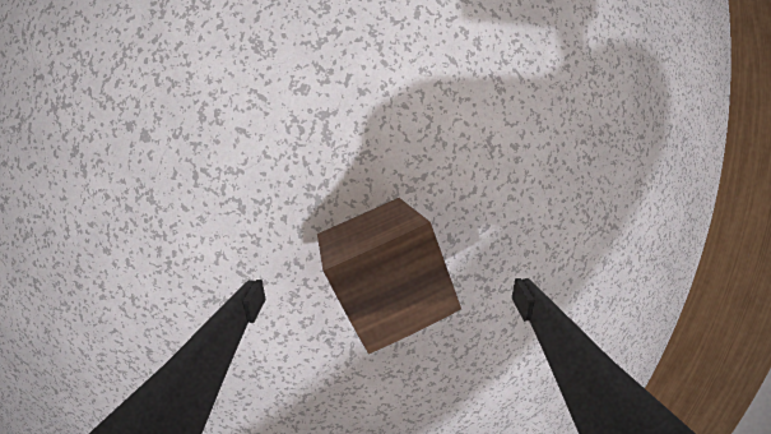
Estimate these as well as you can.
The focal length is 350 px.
the point at x=515, y=352 distance (gripper tips): 0.13 metres
